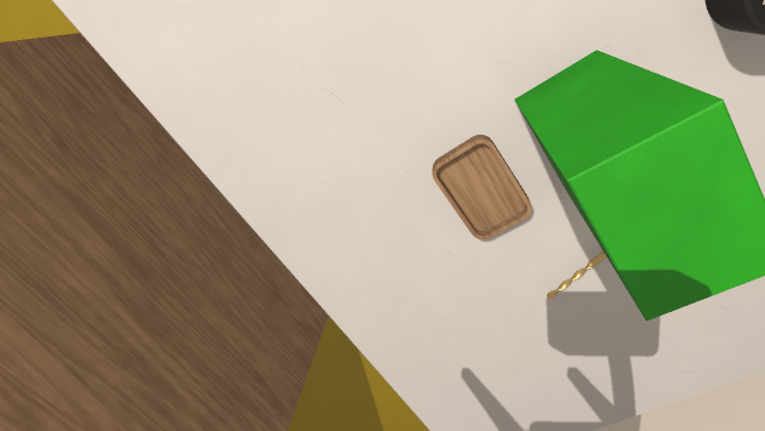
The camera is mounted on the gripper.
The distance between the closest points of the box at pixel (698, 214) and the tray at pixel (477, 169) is 1.0 in.
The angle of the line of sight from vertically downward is 27 degrees.
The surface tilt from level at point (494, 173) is 0 degrees.
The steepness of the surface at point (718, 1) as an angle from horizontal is 90 degrees.
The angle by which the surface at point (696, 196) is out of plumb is 90 degrees.
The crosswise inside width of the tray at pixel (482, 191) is 1.6 in.
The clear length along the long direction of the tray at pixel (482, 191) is 2.5 in.
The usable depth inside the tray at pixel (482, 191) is 0.3 in.
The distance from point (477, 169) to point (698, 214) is 6.6 in.
